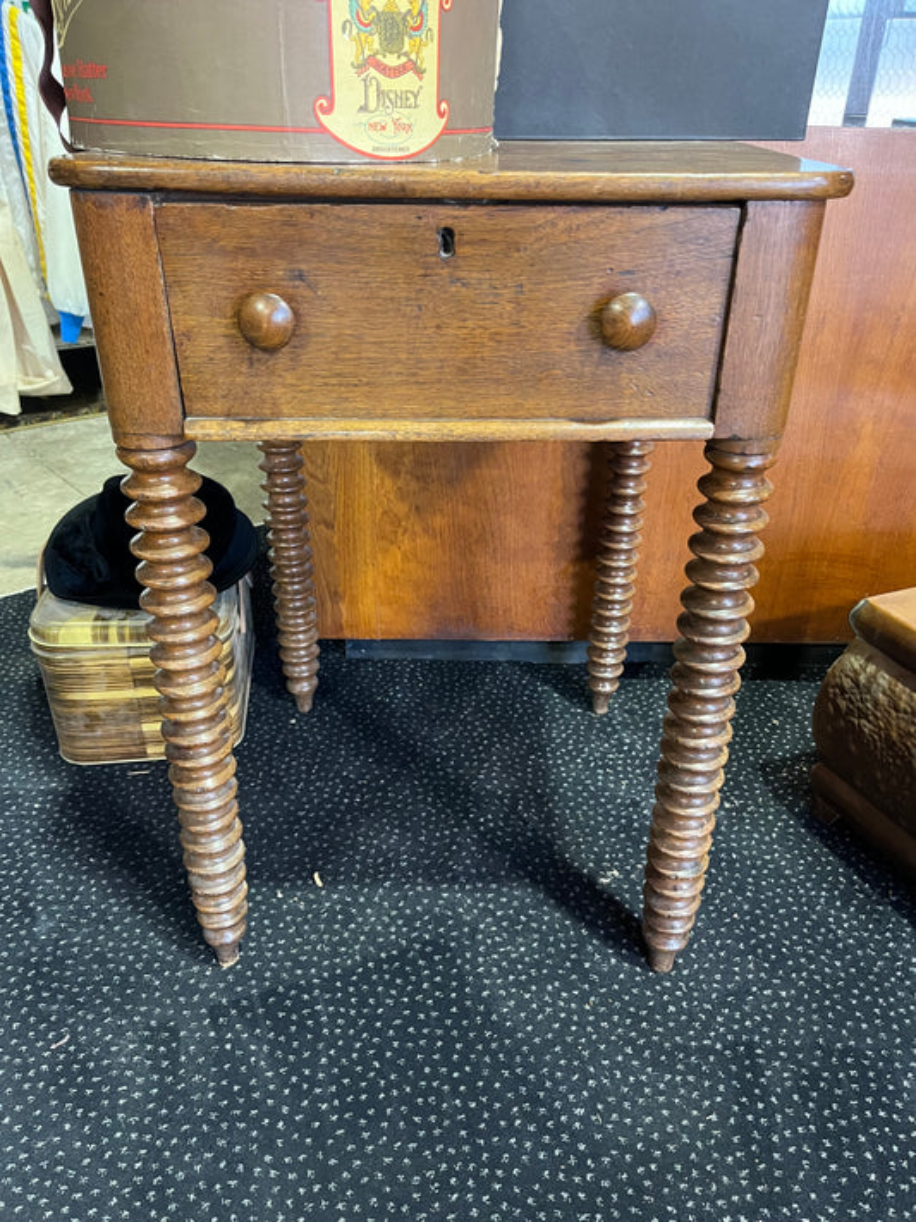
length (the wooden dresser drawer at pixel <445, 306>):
15.3 inches
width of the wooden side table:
23.2 inches
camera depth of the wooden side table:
36.3 inches
